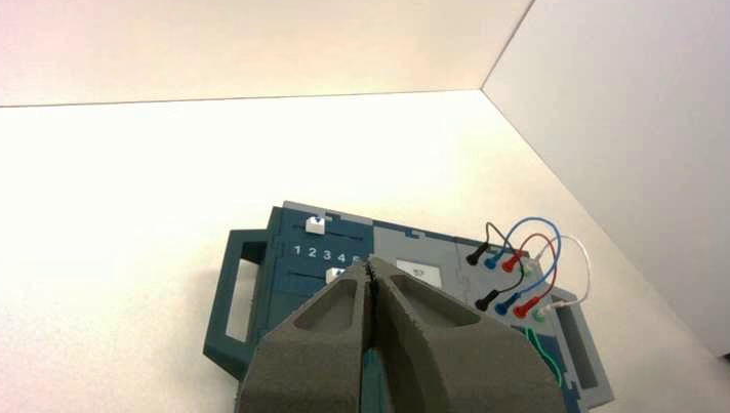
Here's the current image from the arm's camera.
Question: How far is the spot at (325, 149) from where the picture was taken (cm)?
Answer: 65.9

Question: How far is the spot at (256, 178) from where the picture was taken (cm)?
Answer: 57.7

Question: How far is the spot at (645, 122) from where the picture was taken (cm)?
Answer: 68.8

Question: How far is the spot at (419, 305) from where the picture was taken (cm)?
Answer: 10.0

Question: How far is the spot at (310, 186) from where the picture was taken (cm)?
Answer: 60.0

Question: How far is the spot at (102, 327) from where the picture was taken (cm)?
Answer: 40.0

